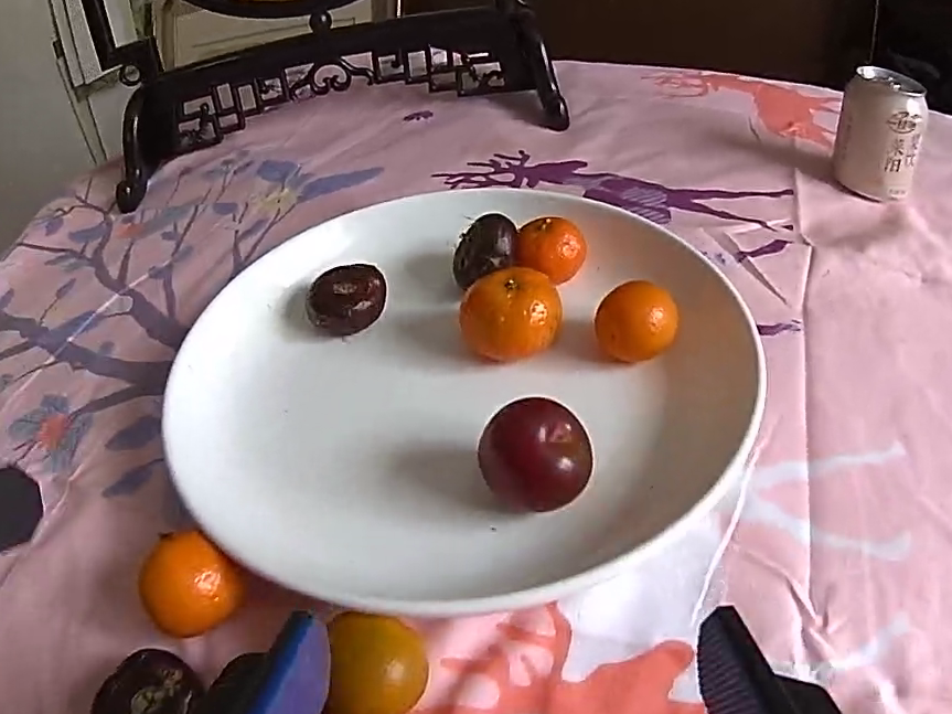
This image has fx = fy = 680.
For a two-finger grasp, how wide is the red plum? Reply in plain English.

Around 40mm, I'd say.

In the actual world, the framed round deer screen @ (330, 70) is how far from the pink drink can @ (881, 132)? Reply in plain English.

roughly 453mm

What depth does the camera see the red plum at? Reply in plain English.

Depth: 230mm.

Which one's nearer, the white plate or the pink drink can? Reply in plain English.

The white plate, it seems.

depth from camera for the framed round deer screen
Reply in plain English.

The framed round deer screen sits about 518mm away.

